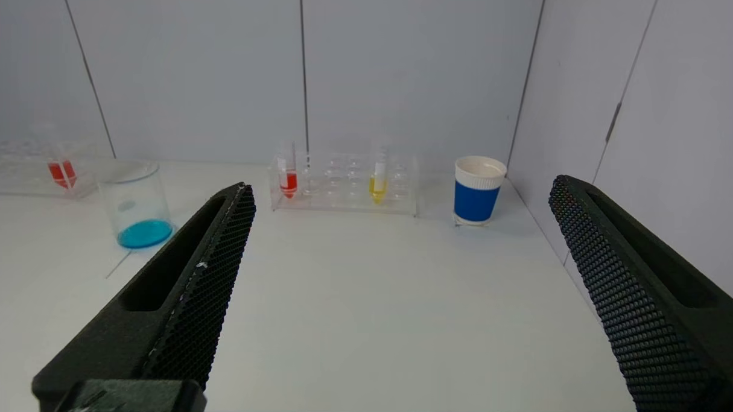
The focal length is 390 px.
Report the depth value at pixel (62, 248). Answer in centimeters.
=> ~53.5 centimeters
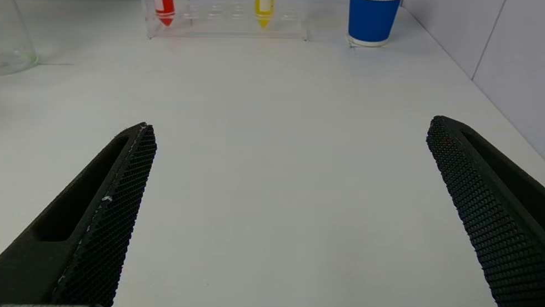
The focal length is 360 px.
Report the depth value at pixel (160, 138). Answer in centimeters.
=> ~34.2 centimeters
